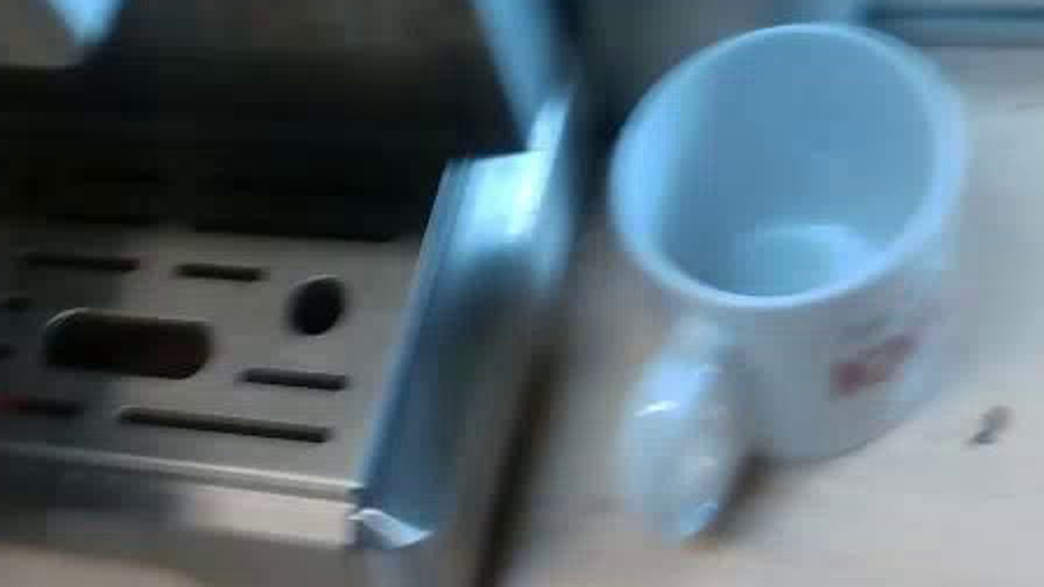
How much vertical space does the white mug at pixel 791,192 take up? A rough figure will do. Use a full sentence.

In this pose, the height of the white mug at pixel 791,192 is 10 centimeters.

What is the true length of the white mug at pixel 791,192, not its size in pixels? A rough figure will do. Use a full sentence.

The longest measurement of the white mug at pixel 791,192 is around 12 centimeters.

